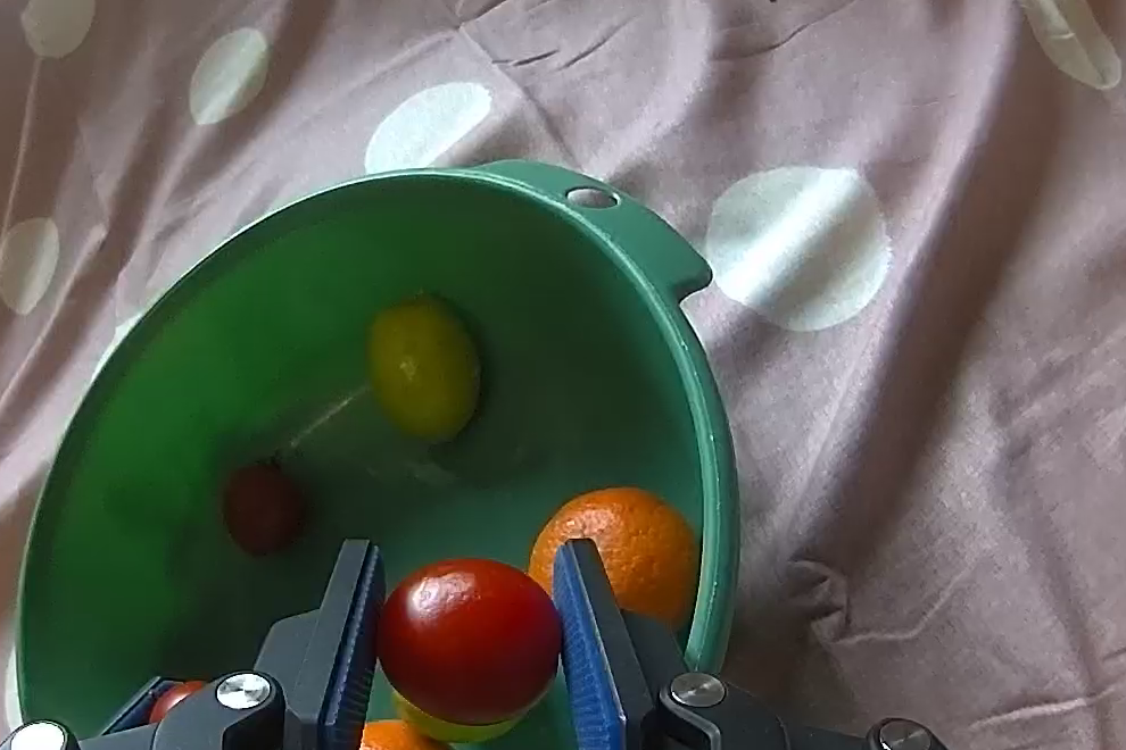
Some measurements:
Prompt: If the photo is revealed on screen with an upward wipe, which of the green fruit at 420,351 or the red tomato at 471,639 shows up first?
Response: the red tomato

Prompt: Would the red tomato at 471,639 need a longer hook than the green fruit at 420,351 to pull it in to the camera?
Response: no

Prompt: In a re-render with exponential distance fog, which would show weaker contrast, the green fruit at 420,351 or the red tomato at 471,639?
Response: the green fruit

